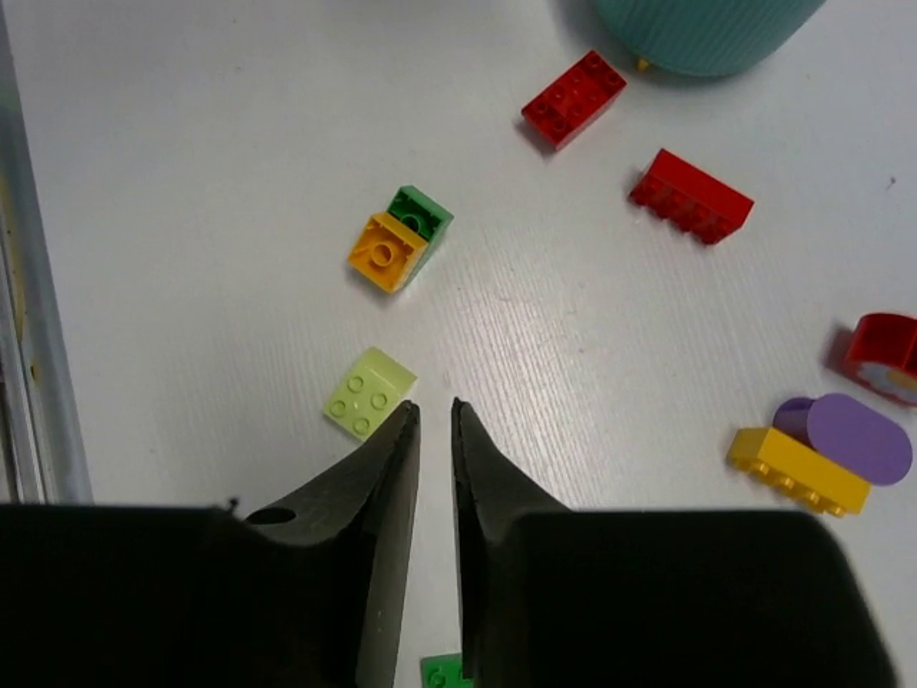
Suppose a pointer is wrongly resting on the yellow-green lego at 377,383 instead of the yellow lego at 781,462. To fix it, should it slide right or left in the picture? Right
Coming at the yellow lego at 781,462 from the side nearest the gripper: is that from the left or right in the image? Left
